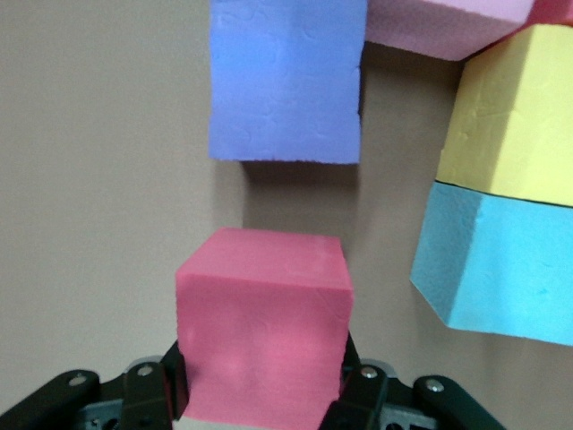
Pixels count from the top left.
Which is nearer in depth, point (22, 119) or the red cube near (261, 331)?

the red cube near (261, 331)

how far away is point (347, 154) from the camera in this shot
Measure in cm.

around 13.6 cm

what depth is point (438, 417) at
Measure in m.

around 0.094 m

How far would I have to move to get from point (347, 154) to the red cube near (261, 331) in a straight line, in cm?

around 7.3 cm

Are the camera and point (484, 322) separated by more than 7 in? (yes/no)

no

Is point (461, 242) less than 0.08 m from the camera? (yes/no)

no

